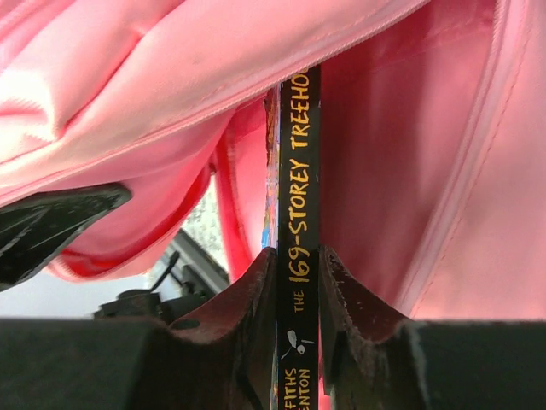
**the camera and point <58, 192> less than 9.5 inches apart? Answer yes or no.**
Yes

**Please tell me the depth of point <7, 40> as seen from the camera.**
About 11.0 centimetres

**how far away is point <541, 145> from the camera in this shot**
About 15.9 centimetres

